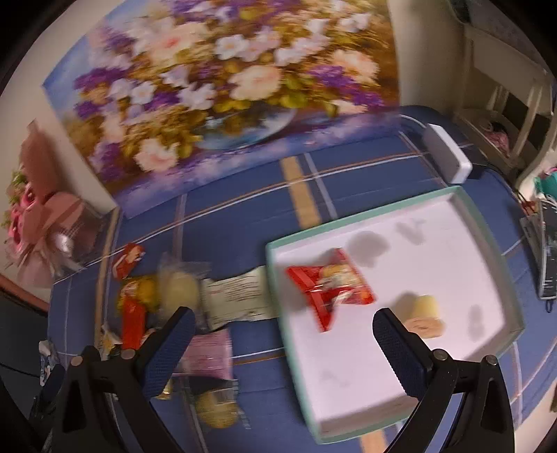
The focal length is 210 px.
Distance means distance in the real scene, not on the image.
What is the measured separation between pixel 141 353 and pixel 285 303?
194mm

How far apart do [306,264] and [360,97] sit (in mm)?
286

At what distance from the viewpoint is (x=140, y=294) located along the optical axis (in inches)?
9.92

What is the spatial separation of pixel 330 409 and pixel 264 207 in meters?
0.29

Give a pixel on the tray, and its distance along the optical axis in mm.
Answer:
(377, 212), 248 mm

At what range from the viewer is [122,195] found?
0.34 metres

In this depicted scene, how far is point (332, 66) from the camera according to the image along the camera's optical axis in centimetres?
23.1

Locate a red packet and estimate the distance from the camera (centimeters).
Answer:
(331, 285), 19.6 centimeters

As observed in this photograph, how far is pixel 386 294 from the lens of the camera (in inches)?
8.78

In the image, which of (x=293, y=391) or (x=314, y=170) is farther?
(x=314, y=170)

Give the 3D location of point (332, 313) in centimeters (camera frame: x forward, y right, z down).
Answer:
(18.7, 4.7, 6.3)

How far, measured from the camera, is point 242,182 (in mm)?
350

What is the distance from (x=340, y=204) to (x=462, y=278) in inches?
8.02

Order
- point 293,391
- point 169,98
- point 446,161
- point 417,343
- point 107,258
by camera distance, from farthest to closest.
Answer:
point 107,258, point 446,161, point 169,98, point 293,391, point 417,343

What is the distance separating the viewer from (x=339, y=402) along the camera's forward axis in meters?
0.18

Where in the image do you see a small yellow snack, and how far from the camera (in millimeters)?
(426, 315), 166 millimeters

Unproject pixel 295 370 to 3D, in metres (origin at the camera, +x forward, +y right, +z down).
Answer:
(0.188, 0.013, 0.126)

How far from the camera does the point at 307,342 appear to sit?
0.22m

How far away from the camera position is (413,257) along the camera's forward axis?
233 millimetres

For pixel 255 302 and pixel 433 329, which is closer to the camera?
pixel 433 329
